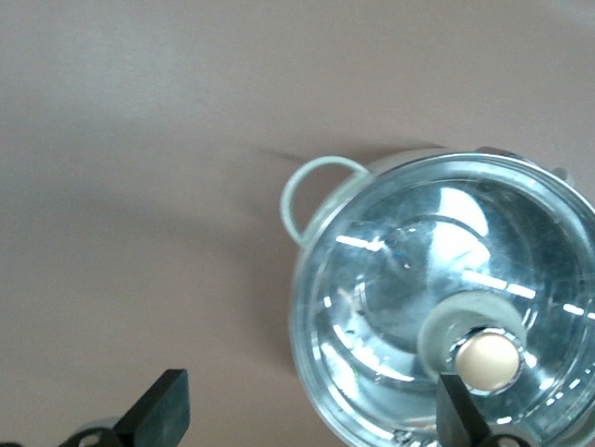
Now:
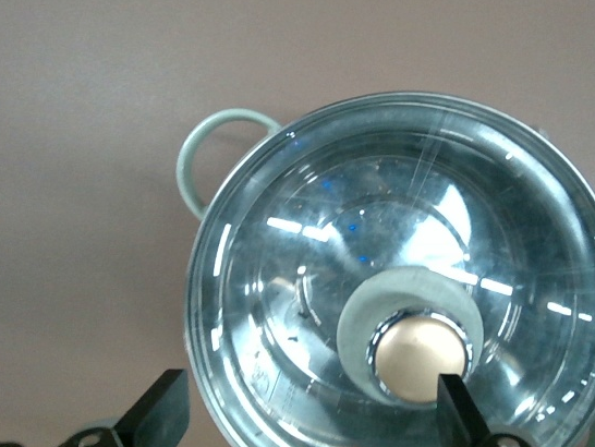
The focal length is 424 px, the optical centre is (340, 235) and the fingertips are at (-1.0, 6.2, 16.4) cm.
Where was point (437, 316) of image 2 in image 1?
[499, 331]
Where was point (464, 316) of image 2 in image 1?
[514, 327]
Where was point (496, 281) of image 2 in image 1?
[521, 286]
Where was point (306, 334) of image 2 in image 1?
[362, 328]
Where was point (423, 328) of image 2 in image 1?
[490, 340]
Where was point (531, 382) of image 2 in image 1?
[547, 369]
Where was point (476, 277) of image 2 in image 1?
[505, 283]
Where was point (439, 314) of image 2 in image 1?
[500, 329]
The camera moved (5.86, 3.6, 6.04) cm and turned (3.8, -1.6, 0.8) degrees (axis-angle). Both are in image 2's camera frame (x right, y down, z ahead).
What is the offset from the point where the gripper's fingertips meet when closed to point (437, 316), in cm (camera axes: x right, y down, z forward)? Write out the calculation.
Match in image 1: (499, 331)
Lens distortion: small
Without the rotation = (499, 331) rotated by (-3.8, 1.6, -0.8) degrees = (517, 360)
Disparity in x = 517 - 437 = 80 px
Pixels from centre = 517 - 340 = 177 px
Depth = (focal length × move right - pixels from centre × move ahead) / disparity = (424 × 5.86 - 177 × 6.04) / 80 = (2484.64 - 1069.08) / 80 = 1415.56 / 80 = 17.7 cm
Right of the camera = (x - centre x) × depth / focal length = (437 - 340) × 17.7 / 424 = 4.0 cm
Down from the camera = (y - centre y) × depth / focal length = (316 - 235) × 17.7 / 424 = 3.4 cm
From the fingertips = (right, down, depth) - fingertips = (4.0, 3.4, 17.7) - (-1.0, 6.2, 16.4) = (5.0, -2.8, 1.3) cm
Would the fingertips close on that exact spot? no
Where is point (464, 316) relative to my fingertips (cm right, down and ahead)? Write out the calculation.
Match in image 1: (514, 327)
Lens distortion: small
Without the rotation = (514, 327) rotated by (-3.8, 1.6, -0.8) degrees = (533, 356)
Disparity in x = 533 - 464 = 69 px
Pixels from centre = 533 - 340 = 193 px
Depth = (focal length × move right - pixels from centre × move ahead) / disparity = (424 × 5.86 - 193 × 6.04) / 69 = (2484.64 - 1165.72) / 69 = 1318.92 / 69 = 19.1 cm
Right of the camera = (x - centre x) × depth / focal length = (464 - 340) × 19.1 / 424 = 5.6 cm
Down from the camera = (y - centre y) × depth / focal length = (316 - 235) × 19.1 / 424 = 3.6 cm
From the fingertips = (right, down, depth) - fingertips = (5.6, 3.6, 19.1) - (-1.0, 6.2, 16.4) = (6.6, -2.6, 2.7) cm
Would the fingertips close on that exact spot? no
